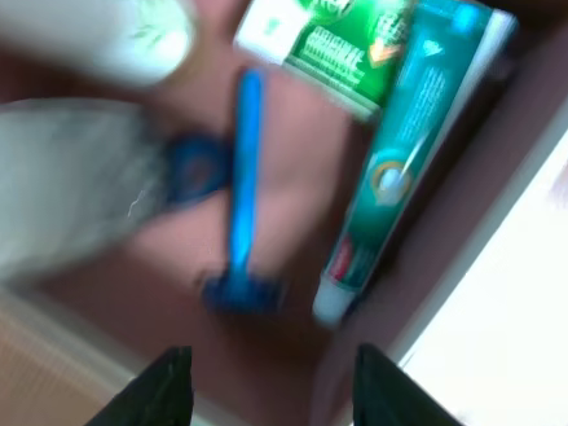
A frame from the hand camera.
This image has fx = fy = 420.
<question>Along the gripper frame's vertical axis, how far is the blue ridged handle at (251, 88) from where the gripper points, in centimetres?</question>
<answer>up 3.7</answer>
<question>Along the gripper frame's vertical axis, how far is the teal tube at (449, 23) from where the gripper points, in centimetres?</question>
<answer>up 6.8</answer>
<question>How far must the jaws travel forward to reach the level of the teal tube at (449, 23), in centimetres?</question>
<answer>12.3</answer>
<question>Along the approach vector, what's the offset from the TCP to the blue ridged handle at (251, 88), in centimetres?</question>
<answer>14.5</answer>
